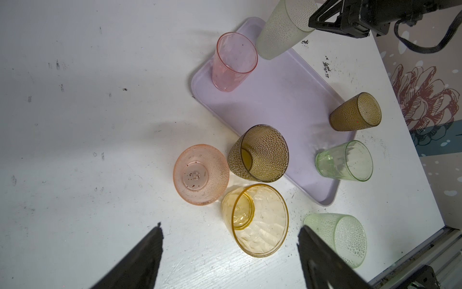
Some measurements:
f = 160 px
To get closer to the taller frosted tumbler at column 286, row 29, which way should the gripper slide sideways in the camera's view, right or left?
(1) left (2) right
2
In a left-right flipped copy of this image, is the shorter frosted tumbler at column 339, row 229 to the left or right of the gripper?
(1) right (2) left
2
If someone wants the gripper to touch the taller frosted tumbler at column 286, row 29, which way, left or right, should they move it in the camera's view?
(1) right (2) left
1
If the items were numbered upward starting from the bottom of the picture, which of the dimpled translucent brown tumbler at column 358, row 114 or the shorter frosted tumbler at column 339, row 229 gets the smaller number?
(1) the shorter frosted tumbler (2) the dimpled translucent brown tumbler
1
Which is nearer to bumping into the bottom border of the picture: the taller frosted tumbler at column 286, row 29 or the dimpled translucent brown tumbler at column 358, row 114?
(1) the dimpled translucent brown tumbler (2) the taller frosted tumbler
1
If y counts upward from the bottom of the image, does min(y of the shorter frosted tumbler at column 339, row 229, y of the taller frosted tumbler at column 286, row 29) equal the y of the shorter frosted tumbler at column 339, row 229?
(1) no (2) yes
2
